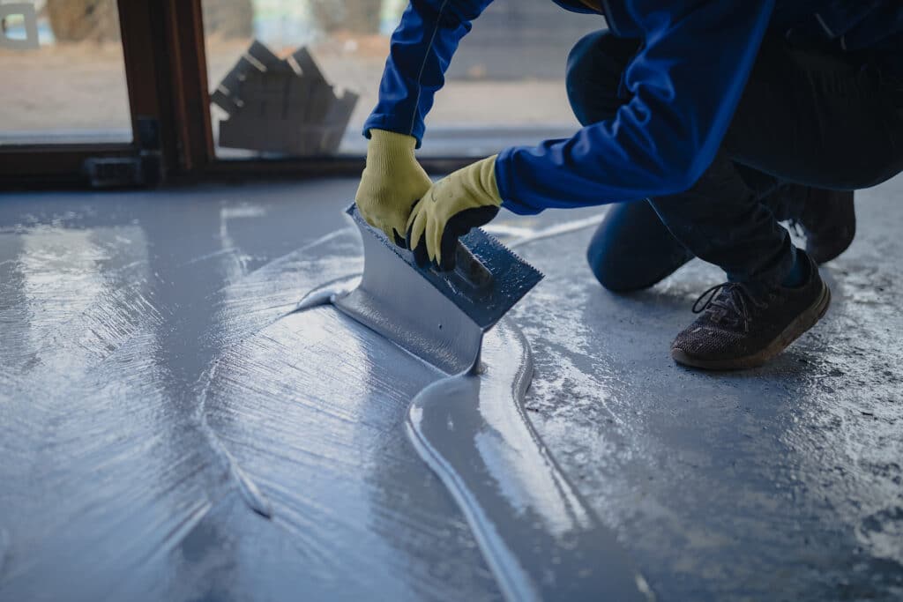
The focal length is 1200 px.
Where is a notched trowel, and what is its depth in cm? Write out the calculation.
Position in the image: (436, 296)
Edges: (335, 300), (525, 294)
Apparent size = √((525 - 335)² + (300 - 294)²) = 190 px
Physical size ≈ 28.1 cm
Distance = focal length · physical size / apparent size = 1200 · 28.1 / 190 = 177.5 cm
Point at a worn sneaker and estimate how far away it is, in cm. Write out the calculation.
Position in the image: (749, 323)
Edges: (671, 353), (830, 291)
Apparent size = √((830 - 671)² + (353 - 291)²) = 171 px
Physical size ≈ 26.0 cm
Distance = focal length · physical size / apparent size = 1200 · 26.0 / 171 = 182.5 cm
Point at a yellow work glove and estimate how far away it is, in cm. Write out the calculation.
Position in the image: (390, 183)
Edges: (389, 239), (392, 132)
Apparent size = √((392 - 389)² + (239 - 132)²) = 107 px
Physical size ≈ 15.9 cm
Distance = focal length · physical size / apparent size = 1200 · 15.9 / 107 = 178.3 cm
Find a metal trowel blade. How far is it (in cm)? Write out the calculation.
Position in the image: (472, 274)
Edges: (347, 211), (526, 293)
Apparent size = √((526 - 347)² + (293 - 211)²) = 197 px
Physical size ≈ 28.0 cm
Distance = focal length · physical size / apparent size = 1200 · 28.0 / 197 = 170.6 cm
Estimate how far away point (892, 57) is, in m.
1.694
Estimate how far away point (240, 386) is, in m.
1.687
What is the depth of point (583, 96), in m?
1.855
